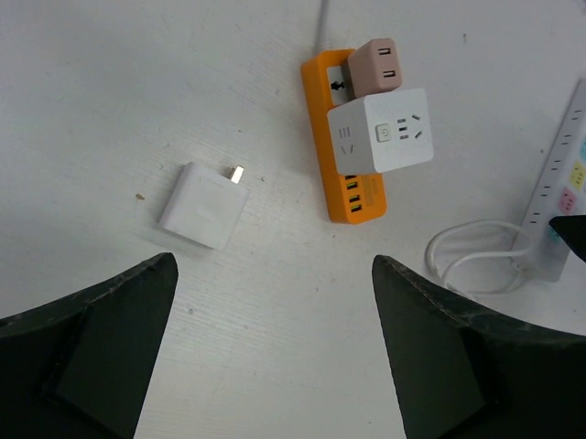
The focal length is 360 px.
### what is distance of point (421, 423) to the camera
Estimated at 96 millimetres.

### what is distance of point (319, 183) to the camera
Estimated at 356 millimetres.

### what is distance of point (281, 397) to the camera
Estimated at 354 millimetres.

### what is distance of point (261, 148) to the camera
Estimated at 328 millimetres.

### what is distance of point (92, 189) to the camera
Estimated at 274 millimetres.

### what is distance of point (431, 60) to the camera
Estimated at 406 millimetres.

